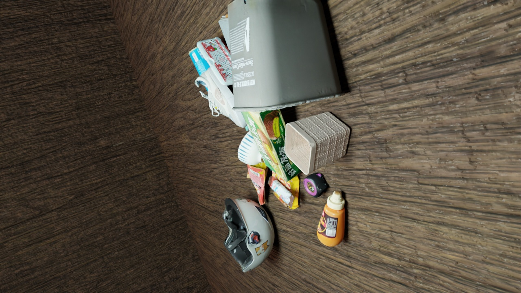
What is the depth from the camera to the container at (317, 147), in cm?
80.0
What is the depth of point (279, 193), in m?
1.05
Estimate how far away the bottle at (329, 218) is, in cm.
90.6
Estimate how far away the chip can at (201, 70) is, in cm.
127.4
